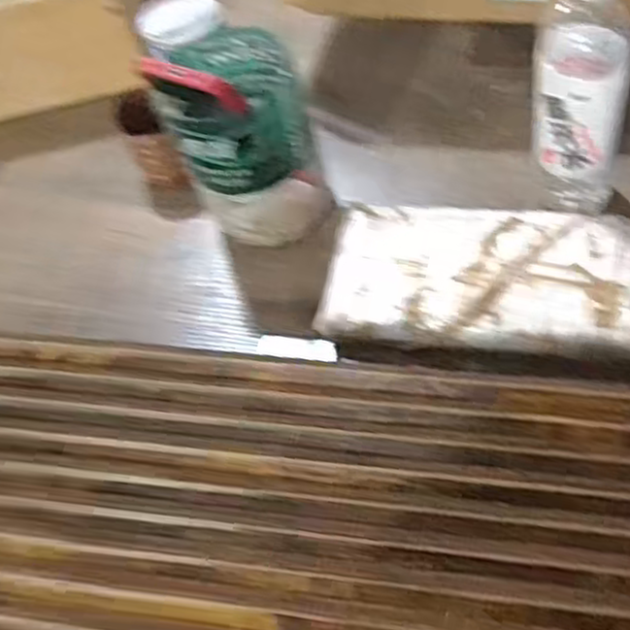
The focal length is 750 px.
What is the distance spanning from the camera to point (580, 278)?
1.636 feet

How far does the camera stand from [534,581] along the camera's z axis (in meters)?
0.423

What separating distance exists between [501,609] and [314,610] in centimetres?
10.3

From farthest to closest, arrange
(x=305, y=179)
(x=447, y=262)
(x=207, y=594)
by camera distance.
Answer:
(x=305, y=179) → (x=447, y=262) → (x=207, y=594)

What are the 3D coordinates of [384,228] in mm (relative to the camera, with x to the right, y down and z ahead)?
(54, -66, 564)

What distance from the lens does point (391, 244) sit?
55.4 cm

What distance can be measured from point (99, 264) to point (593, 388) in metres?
0.422

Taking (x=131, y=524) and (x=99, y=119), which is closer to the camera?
(x=131, y=524)

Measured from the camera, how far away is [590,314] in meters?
0.486

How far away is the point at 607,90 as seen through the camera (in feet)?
1.599

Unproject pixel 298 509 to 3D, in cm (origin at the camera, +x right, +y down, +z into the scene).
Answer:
(-0.6, 11.3, 47.9)

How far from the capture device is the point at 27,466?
0.529 metres

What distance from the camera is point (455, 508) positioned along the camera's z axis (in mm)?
450

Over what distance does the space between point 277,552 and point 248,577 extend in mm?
19

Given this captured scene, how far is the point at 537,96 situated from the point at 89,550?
16.14 inches

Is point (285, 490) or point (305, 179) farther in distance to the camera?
point (305, 179)

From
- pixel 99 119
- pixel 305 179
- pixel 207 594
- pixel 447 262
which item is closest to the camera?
pixel 207 594

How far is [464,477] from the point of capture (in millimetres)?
457

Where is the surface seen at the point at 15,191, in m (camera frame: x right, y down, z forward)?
(-0.269, -0.119, 0.743)

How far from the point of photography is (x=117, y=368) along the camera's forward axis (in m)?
0.562

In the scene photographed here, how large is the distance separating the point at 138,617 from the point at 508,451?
0.226 m

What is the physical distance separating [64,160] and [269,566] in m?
0.441

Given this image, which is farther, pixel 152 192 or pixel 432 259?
pixel 152 192
